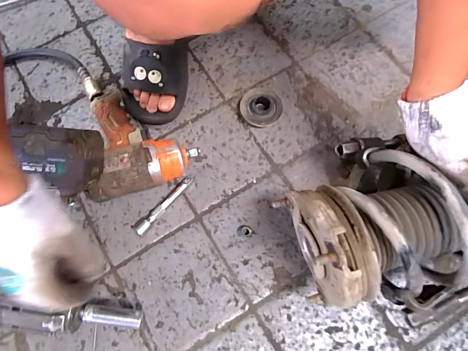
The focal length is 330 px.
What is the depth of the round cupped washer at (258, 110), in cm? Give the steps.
Edge pixels: (238, 108), (283, 108)
Real size ≈ 7.8 cm
Apparent size = 283 - 238 = 45 px
Depth = focal length · real size / apparent size = 330 · 7.8 / 45 = 57.2 cm
